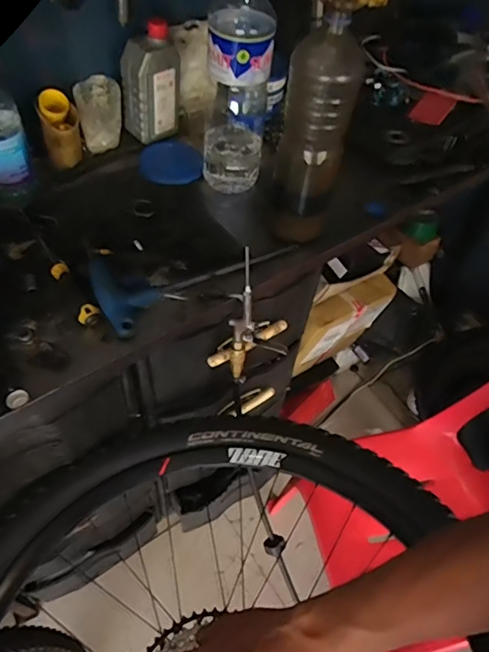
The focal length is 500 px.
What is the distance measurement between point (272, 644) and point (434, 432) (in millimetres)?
708

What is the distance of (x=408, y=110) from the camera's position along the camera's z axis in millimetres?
902

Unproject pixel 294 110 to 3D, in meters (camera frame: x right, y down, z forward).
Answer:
(0.060, -0.256, 0.592)

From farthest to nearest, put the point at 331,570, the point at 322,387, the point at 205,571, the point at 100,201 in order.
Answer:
the point at 322,387
the point at 205,571
the point at 331,570
the point at 100,201

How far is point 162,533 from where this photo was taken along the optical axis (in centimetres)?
124.1

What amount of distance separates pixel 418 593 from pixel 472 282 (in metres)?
1.058

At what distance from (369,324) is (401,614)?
0.933 meters

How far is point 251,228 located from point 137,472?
1.319 feet

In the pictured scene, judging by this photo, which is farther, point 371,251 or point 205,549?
point 205,549

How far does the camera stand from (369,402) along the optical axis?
60.73 inches

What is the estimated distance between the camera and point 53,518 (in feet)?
2.265

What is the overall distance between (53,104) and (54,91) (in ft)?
0.057

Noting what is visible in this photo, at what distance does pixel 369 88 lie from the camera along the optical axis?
938 millimetres

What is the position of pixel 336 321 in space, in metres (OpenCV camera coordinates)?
(0.204, -0.009, 1.100)

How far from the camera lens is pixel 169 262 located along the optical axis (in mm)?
687

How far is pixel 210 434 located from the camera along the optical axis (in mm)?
735

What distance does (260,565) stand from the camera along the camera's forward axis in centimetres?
125.6

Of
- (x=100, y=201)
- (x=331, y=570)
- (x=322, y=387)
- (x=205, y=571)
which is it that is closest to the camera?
(x=100, y=201)

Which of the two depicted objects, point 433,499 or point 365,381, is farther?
point 365,381

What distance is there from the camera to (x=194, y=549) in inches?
49.71

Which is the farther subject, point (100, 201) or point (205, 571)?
point (205, 571)

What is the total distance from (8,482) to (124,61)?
0.634m

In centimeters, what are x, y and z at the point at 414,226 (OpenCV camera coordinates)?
(43.6, -25.4, 127.3)
